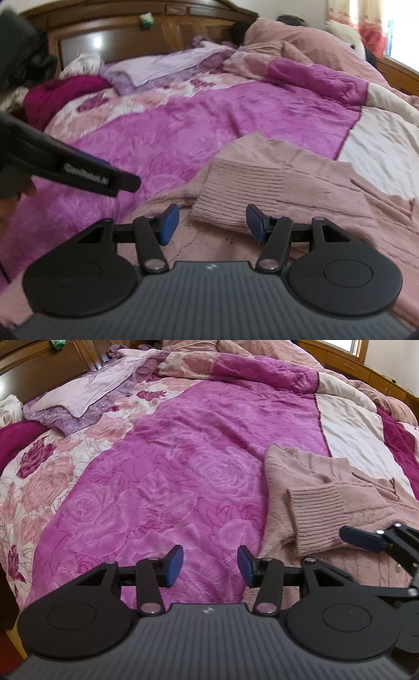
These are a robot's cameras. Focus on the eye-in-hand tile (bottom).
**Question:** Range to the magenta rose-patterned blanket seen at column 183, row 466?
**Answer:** 282 millimetres

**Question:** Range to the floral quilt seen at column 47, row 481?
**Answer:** 250 millimetres

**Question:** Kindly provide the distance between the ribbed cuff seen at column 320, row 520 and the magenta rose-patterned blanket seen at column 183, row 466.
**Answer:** 198 millimetres

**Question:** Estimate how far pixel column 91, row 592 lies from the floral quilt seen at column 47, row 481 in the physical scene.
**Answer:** 309 millimetres

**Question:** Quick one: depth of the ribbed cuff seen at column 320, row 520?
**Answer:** 194 millimetres

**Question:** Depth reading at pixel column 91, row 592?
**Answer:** 61 millimetres

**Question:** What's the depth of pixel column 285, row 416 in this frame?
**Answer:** 436 millimetres

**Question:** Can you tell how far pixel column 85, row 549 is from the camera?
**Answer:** 177 millimetres

